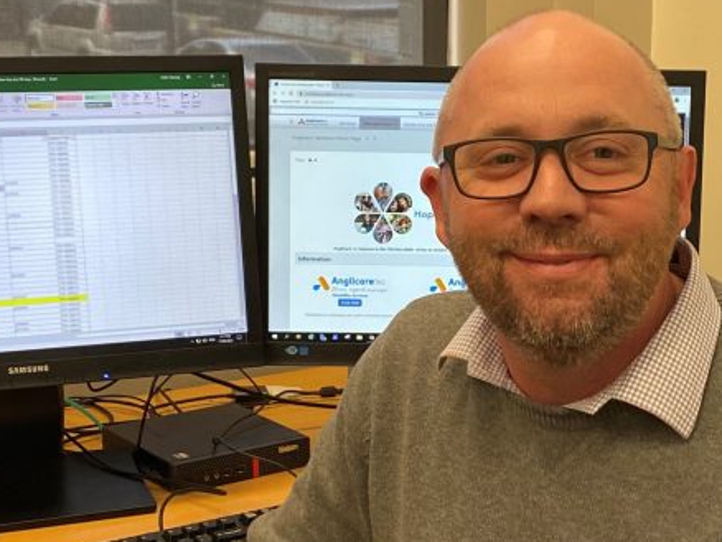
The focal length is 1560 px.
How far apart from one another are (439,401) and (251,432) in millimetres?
628

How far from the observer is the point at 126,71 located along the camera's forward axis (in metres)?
1.88

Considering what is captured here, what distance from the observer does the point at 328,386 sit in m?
2.33

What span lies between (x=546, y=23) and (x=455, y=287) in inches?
28.7

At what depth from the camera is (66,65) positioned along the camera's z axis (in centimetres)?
184

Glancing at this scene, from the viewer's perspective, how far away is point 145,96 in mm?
1893

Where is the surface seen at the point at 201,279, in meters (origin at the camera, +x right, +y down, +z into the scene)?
(-0.19, 0.01, 1.94)

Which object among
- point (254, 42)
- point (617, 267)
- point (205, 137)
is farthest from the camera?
point (254, 42)

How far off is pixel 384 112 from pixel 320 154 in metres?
0.10

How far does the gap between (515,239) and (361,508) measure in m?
0.33

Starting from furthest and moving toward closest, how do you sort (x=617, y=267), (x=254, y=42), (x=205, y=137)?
(x=254, y=42) → (x=205, y=137) → (x=617, y=267)

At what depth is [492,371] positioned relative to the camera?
4.56 ft

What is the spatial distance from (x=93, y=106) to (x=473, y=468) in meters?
0.74

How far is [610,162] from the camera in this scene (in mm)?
1326

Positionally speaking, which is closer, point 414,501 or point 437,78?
point 414,501

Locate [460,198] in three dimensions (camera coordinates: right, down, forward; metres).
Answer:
(0.09, -0.06, 1.37)

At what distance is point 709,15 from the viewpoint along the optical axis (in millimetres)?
2341

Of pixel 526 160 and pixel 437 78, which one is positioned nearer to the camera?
pixel 526 160

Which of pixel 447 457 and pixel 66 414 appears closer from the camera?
pixel 447 457

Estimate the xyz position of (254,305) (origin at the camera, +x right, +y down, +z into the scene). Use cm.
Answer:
(-13, 4, 197)

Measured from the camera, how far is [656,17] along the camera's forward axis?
2.48 metres

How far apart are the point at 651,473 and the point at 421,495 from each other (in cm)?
24

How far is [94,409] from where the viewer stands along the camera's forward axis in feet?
7.22
